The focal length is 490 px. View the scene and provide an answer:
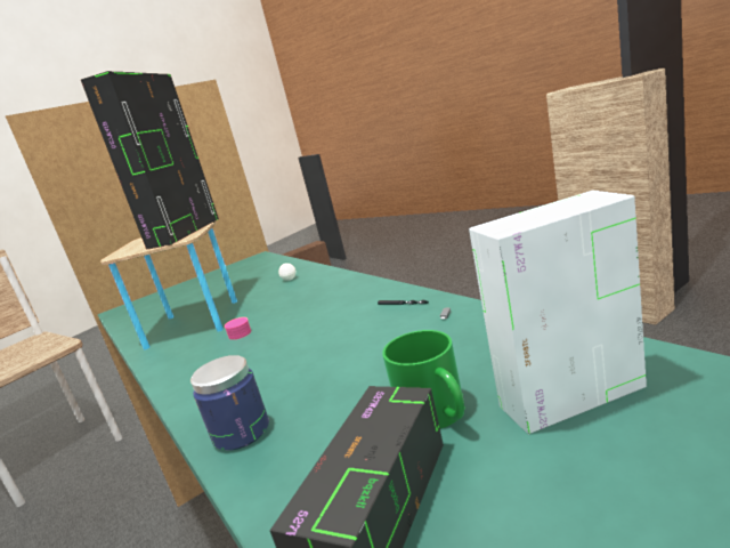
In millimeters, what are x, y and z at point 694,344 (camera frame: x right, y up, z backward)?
(1175, -250, -1750)

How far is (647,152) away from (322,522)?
70.76 inches

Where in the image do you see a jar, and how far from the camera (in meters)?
(229, 402), 0.586 meters

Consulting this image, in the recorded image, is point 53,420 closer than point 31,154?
No

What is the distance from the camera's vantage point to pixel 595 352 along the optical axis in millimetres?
510

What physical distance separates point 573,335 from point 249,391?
37.8cm

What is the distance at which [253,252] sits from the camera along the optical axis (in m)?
1.608

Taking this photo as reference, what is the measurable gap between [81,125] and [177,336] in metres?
0.673

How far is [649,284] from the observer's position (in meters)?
1.882

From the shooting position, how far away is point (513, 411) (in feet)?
1.746

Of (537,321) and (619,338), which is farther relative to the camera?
(619,338)

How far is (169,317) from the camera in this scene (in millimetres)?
1176

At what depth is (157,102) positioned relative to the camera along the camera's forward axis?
0.970 meters

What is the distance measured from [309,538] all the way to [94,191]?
4.137ft

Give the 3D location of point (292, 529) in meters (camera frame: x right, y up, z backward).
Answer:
(-0.055, -0.193, -0.371)

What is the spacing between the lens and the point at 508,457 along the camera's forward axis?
1.609 feet

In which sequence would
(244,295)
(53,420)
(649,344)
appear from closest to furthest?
1. (649,344)
2. (244,295)
3. (53,420)

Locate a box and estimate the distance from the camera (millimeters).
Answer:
[152, 153], 927 millimeters

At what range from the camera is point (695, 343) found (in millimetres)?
1755

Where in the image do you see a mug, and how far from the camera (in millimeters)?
(427, 370), 532 millimeters
